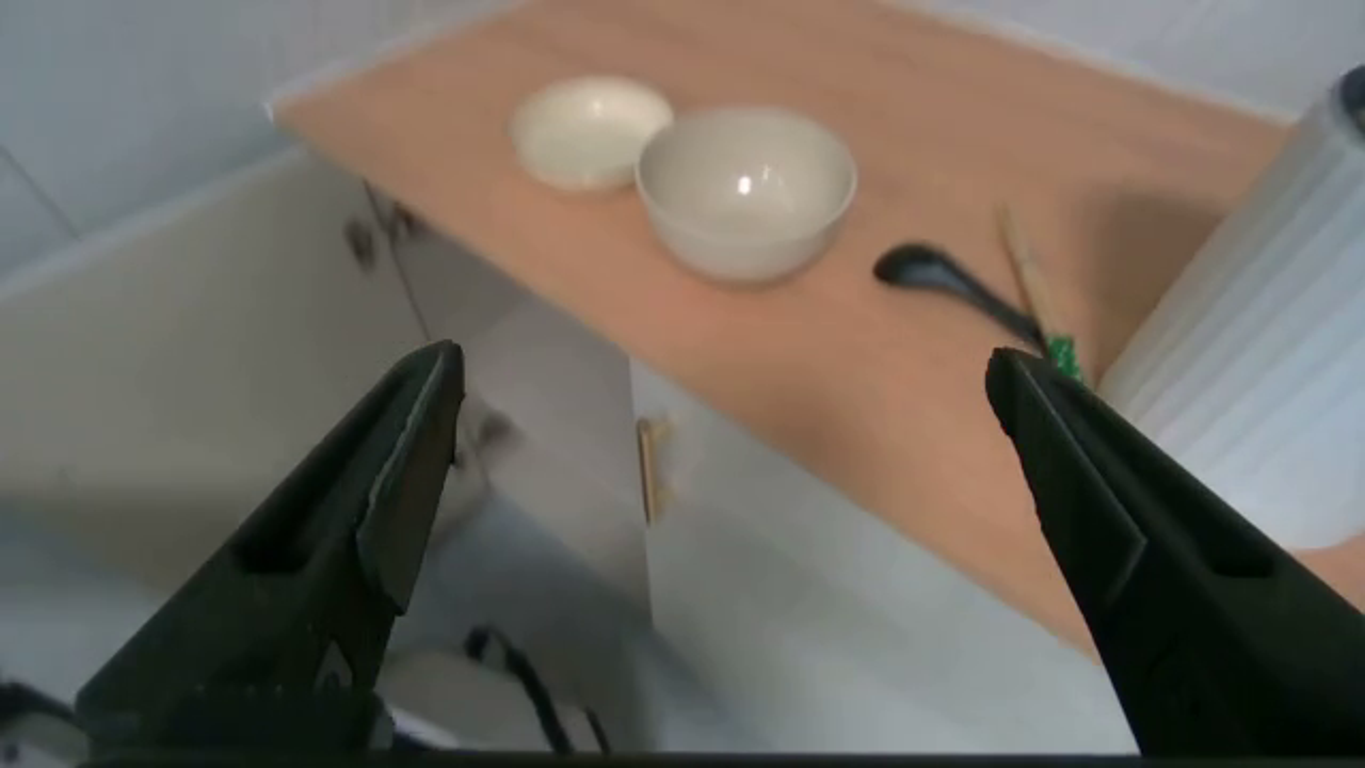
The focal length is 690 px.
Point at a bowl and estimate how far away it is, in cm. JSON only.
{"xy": [747, 171], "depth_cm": 51.5}
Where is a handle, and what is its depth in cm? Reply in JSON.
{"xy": [651, 427], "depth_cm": 55.2}
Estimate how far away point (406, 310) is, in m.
0.821
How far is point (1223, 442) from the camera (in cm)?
33.7
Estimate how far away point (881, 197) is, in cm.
55.8
